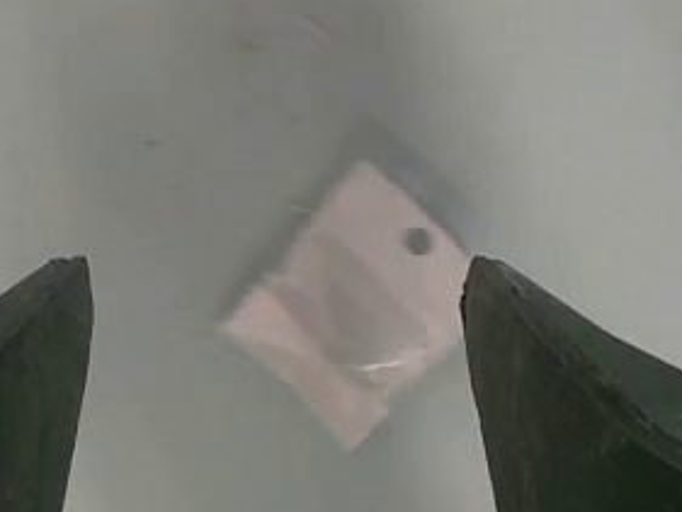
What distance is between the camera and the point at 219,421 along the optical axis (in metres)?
0.284

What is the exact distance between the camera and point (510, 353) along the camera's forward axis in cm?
12.4

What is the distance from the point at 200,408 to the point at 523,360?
0.181 meters

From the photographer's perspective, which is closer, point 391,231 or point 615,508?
point 615,508

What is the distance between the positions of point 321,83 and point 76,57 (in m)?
0.076

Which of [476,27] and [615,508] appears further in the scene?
[476,27]

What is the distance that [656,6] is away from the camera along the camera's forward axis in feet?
0.798

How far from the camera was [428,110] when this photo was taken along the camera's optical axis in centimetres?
25.8

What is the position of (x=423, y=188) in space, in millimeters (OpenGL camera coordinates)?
(22, 19, -262)

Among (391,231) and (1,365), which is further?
(391,231)

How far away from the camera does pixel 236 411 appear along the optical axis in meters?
0.282

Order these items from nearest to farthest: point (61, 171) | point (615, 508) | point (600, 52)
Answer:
point (615, 508) → point (600, 52) → point (61, 171)

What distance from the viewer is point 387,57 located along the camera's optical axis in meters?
0.258

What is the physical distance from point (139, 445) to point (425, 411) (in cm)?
8.8

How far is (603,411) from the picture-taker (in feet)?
0.297

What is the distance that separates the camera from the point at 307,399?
0.909ft

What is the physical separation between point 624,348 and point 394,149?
6.28 inches

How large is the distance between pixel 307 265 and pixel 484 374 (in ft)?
0.437

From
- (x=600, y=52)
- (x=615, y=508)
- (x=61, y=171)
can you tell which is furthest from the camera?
(x=61, y=171)

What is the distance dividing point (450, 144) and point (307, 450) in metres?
0.097

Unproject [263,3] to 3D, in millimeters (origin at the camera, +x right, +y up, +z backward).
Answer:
(-22, 71, -263)

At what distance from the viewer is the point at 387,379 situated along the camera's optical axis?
0.889 feet

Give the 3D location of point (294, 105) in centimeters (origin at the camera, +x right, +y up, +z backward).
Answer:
(-1.3, 4.3, -26.5)
